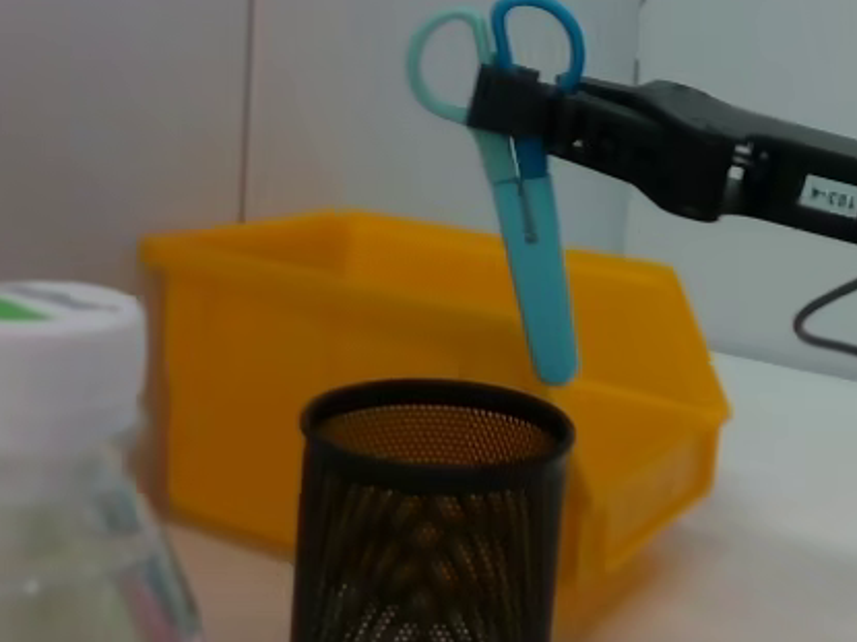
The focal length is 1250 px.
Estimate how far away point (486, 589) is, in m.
0.358
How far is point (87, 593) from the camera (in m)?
0.186
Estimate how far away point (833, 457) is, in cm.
70.0
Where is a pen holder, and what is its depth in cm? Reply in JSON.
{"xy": [436, 537], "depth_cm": 34.8}
